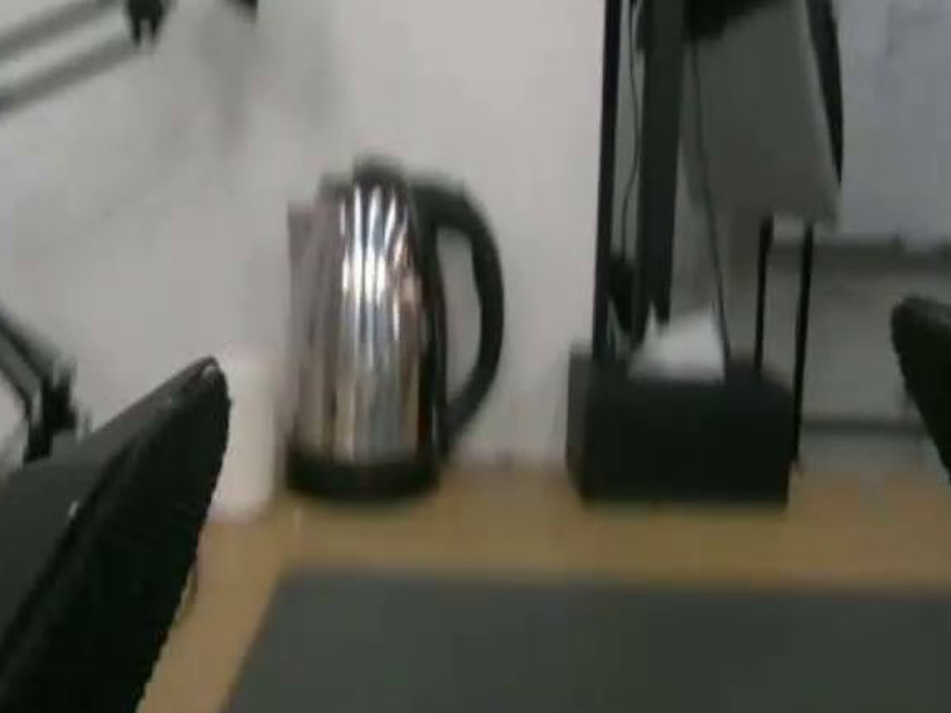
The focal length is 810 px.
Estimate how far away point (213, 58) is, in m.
0.83
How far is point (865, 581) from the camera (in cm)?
65.4
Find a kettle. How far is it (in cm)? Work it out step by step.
Pixel: (375, 420)
Endpoints: (292, 326), (503, 338)
Apparent size = √((503 - 292)² + (338 - 326)²) = 211 px
True size ≈ 20.4 cm
Depth = focal length · true size / apparent size = 810 · 20.4 / 211 = 78.3 cm
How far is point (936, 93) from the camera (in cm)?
261.3
